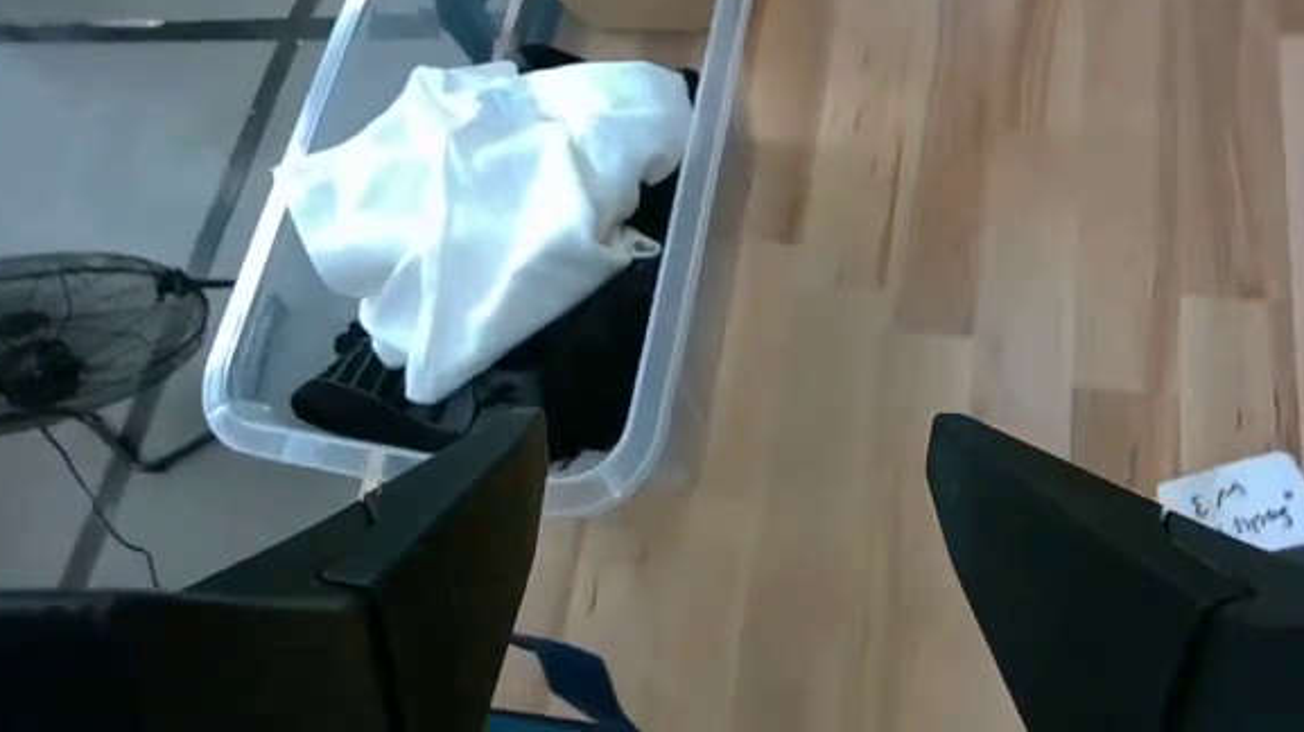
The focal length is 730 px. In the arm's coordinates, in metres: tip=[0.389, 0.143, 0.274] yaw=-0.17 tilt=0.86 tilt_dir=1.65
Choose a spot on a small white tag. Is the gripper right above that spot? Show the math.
Small white tag: at (1241, 509)
Where the gripper would land: (856, 625)
Offset right in the image ≈ 0.161 m
Offset up in the image ≈ 0.039 m
Image right, in the arm's axes = (cos(yaw), sin(yaw)) = (cos(-0.17), sin(-0.17)) = (0.986, -0.169)
Image up, in the arm's axes = (-sin(yaw), cos(yaw)) = (0.169, 0.986)
Move = offset right × image right + offset up × image up = 0.161 × (0.986, -0.169) + 0.039 × (0.169, 0.986) = (0.165, 0.011) m
Target = tip + move = (0.389, 0.143) + (0.165, 0.011) = (0.554, 0.154) m
Distance to move = √(0.165² + 0.011²) = 0.165 m
Lined up (within 0.02 m)? 0.165 ≥ 0.02, so no
